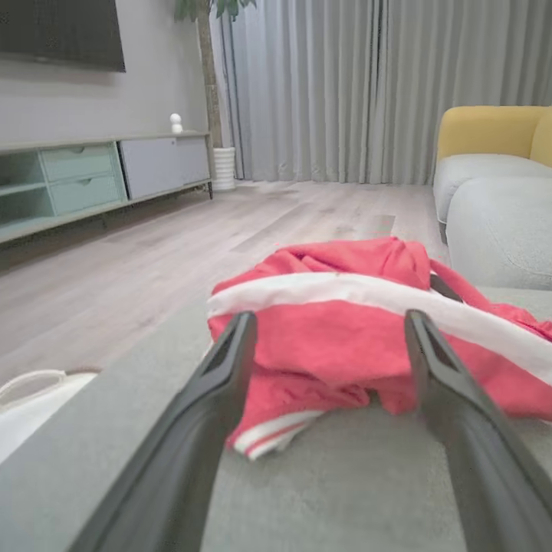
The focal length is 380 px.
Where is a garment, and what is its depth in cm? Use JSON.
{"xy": [375, 338], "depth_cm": 20.3}
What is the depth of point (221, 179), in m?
3.160
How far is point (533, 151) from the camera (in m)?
2.419
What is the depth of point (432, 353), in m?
0.090
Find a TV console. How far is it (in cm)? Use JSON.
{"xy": [28, 192], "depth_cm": 165.7}
